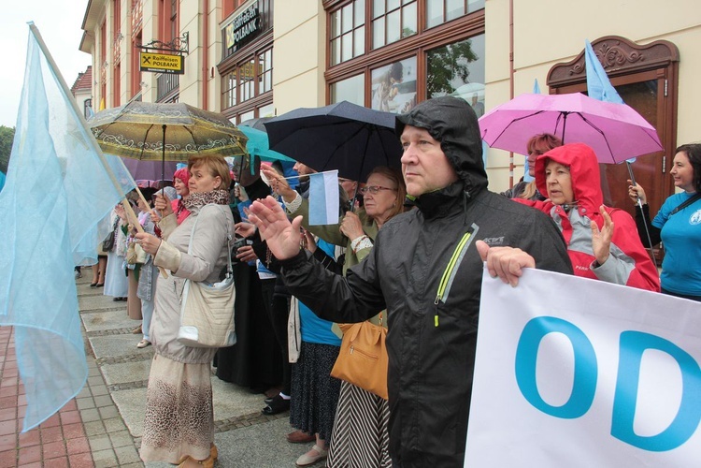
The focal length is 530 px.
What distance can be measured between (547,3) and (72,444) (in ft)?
16.3

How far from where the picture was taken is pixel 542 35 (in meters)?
4.52

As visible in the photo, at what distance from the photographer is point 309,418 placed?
3463 millimetres

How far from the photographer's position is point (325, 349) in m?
3.38

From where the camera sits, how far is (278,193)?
10.1ft

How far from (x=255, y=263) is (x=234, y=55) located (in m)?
7.92

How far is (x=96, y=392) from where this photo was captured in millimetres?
4691

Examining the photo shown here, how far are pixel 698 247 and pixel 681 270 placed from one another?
160mm

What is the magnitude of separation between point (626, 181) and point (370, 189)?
2322mm

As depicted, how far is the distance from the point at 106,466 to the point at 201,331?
48.2 inches

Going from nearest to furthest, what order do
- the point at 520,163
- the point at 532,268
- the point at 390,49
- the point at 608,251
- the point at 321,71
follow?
the point at 532,268
the point at 608,251
the point at 520,163
the point at 390,49
the point at 321,71

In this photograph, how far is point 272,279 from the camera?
4102mm

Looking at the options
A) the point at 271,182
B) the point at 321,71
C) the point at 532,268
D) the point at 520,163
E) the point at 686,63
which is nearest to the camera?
the point at 532,268

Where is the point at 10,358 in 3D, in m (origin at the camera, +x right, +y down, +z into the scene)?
(-3.70, 1.36, 5.83)

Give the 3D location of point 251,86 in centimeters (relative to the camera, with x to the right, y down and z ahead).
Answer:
(-194, -289, 1050)

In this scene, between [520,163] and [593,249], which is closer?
[593,249]

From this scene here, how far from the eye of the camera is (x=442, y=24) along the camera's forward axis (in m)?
5.87

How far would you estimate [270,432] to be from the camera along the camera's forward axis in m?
3.85

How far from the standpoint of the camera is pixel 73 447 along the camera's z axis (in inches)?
144

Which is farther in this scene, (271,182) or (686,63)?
(686,63)

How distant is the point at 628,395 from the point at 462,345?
47 centimetres

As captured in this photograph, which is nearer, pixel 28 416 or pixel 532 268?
pixel 532 268

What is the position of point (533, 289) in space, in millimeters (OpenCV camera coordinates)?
(532, 162, 1559)
